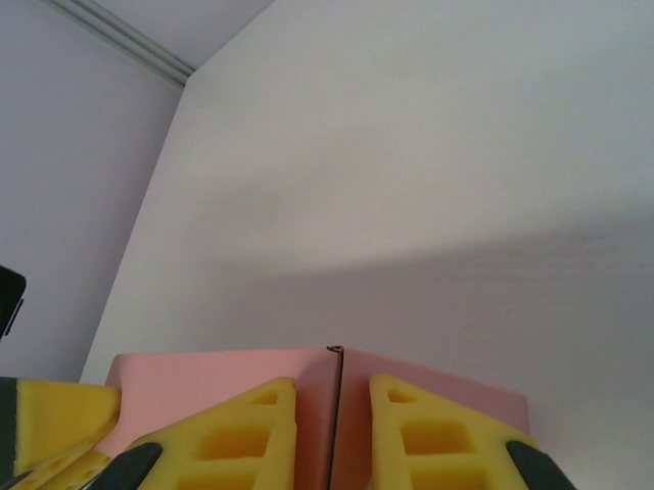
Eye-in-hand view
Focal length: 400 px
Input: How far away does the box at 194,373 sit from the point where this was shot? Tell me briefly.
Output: The depth is 12.3 cm.
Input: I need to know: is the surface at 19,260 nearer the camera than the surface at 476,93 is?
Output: no
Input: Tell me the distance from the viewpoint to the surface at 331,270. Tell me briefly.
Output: Estimated at 24.5 cm.
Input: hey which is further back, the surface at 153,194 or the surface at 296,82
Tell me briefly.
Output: It's the surface at 153,194.
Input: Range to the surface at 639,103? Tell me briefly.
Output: About 15.1 cm from the camera.
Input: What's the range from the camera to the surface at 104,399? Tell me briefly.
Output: I'd estimate 16.7 cm.
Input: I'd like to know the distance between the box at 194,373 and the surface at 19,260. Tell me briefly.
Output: Approximately 59.9 cm.
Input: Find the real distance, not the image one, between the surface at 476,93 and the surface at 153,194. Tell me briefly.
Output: Roughly 51.8 cm.
